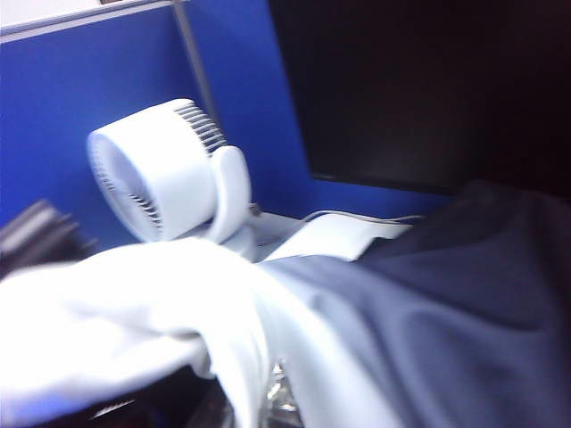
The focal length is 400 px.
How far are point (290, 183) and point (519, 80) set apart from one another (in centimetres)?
59.1

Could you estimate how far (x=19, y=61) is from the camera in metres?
0.653

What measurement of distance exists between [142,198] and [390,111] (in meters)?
0.432

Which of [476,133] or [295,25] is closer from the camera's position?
[476,133]

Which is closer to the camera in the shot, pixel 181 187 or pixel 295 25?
pixel 295 25

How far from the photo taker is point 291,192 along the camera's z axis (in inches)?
35.22

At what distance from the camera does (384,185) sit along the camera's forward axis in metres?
0.474

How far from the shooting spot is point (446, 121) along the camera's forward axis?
382 millimetres

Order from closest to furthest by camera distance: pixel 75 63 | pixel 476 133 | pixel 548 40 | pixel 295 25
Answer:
pixel 548 40 < pixel 476 133 < pixel 295 25 < pixel 75 63

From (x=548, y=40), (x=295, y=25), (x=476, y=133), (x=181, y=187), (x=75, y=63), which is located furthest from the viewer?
(x=75, y=63)

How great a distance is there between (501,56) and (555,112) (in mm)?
61

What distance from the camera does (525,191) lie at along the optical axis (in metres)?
0.366

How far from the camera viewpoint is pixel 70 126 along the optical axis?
72.9 cm

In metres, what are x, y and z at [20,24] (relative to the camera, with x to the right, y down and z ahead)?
(-0.432, -0.302, 0.648)

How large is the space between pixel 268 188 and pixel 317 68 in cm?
54.9

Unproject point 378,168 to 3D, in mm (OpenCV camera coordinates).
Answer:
(101, -50, 463)

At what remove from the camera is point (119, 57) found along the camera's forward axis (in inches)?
31.43

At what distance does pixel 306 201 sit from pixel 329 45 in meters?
0.456

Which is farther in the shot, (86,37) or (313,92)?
(86,37)

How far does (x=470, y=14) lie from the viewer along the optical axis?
32.3cm

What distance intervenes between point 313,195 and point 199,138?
0.896 feet

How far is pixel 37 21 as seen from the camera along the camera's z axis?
0.670 meters

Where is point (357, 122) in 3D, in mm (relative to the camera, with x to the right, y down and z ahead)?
(73, -99, 447)
